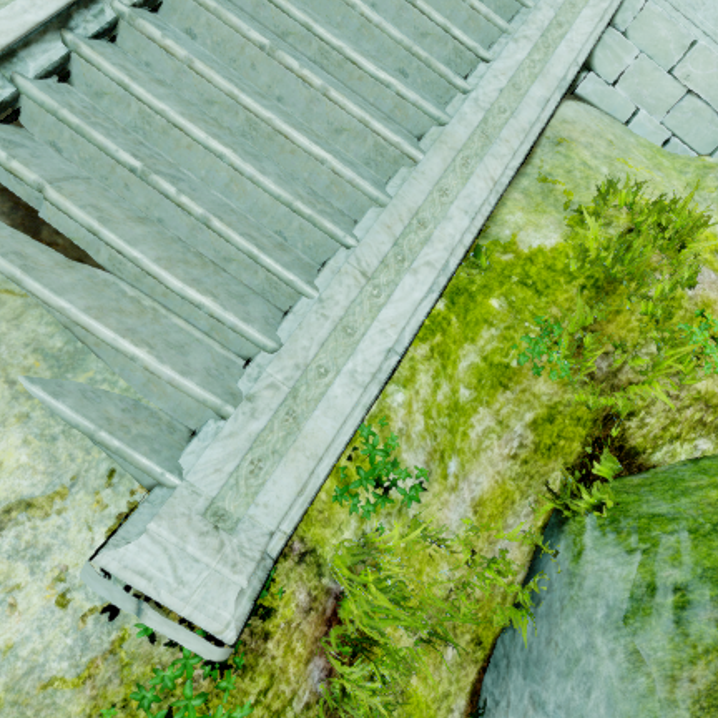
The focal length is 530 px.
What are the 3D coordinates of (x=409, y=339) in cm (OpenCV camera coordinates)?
(32, -12, 320)

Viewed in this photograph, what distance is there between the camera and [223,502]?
2.62 m

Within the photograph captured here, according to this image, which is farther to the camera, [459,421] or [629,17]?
[629,17]

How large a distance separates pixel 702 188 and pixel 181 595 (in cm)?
590

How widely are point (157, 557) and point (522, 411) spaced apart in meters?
2.57

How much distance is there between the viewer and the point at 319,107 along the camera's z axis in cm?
344

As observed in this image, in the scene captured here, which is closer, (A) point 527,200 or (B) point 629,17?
(A) point 527,200

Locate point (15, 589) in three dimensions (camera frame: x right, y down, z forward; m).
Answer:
(-1.44, 0.97, 2.47)

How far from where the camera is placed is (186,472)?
271 centimetres

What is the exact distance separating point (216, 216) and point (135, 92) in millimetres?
895

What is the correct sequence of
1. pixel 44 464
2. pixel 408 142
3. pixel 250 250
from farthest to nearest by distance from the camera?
1. pixel 408 142
2. pixel 250 250
3. pixel 44 464

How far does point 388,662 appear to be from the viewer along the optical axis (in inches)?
137

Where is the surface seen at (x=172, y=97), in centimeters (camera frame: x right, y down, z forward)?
(-112, -159, 321)

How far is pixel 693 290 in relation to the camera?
3.83 metres

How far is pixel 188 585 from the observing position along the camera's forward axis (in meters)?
2.42

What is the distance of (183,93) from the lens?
10.9 ft

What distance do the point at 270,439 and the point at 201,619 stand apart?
0.80 meters

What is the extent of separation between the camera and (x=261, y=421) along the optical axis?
8.89ft

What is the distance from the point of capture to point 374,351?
293 centimetres

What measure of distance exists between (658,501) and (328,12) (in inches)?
164

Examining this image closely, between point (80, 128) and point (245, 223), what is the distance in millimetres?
988

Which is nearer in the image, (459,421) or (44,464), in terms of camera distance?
(44,464)

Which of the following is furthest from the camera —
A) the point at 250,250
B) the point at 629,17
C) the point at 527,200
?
the point at 629,17
